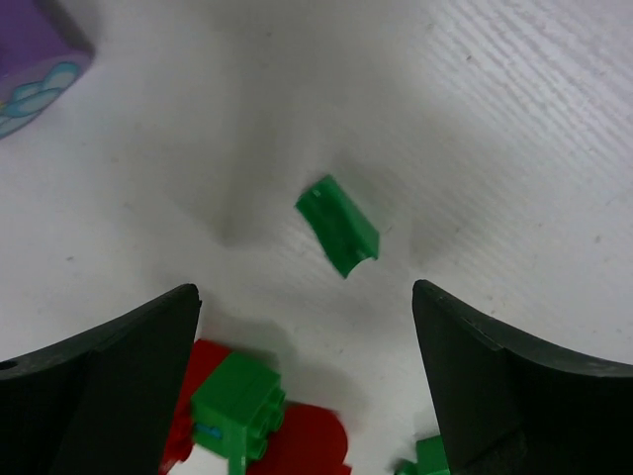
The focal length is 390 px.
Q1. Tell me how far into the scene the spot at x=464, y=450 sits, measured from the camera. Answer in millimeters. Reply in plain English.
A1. From the lens, the spot at x=464, y=450 is about 98mm away.

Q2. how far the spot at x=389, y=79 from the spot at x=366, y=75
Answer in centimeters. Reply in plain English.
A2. The distance from the spot at x=389, y=79 to the spot at x=366, y=75 is 0.8cm.

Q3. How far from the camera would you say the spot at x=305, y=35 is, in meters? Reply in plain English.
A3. The distance between the lens and the spot at x=305, y=35 is 0.124m.

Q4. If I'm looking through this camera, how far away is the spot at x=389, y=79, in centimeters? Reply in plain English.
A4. The camera is separated from the spot at x=389, y=79 by 12.7cm.

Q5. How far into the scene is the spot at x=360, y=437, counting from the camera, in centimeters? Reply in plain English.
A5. The camera is separated from the spot at x=360, y=437 by 21.4cm.

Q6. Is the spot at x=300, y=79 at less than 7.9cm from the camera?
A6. No

